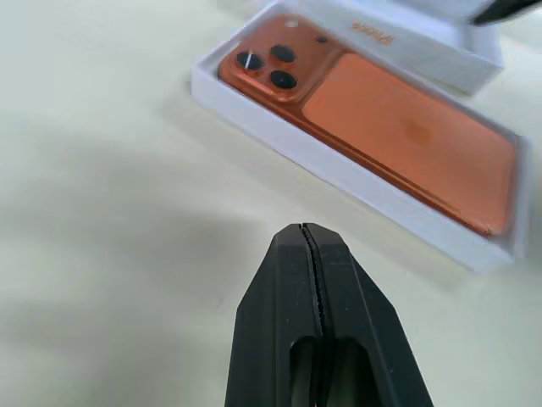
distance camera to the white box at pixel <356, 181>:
0.164m.
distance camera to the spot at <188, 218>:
0.143m.
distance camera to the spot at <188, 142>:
0.164m.
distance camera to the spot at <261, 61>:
0.171m.
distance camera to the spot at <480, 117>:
0.199m.
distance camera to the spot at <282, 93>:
0.163m.
